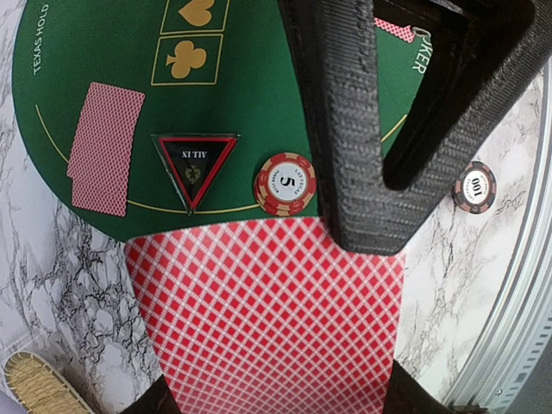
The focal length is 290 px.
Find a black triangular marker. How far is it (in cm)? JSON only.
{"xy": [194, 159], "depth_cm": 20.5}
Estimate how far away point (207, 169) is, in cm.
20.6
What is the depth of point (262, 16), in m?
0.190
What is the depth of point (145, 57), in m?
0.198
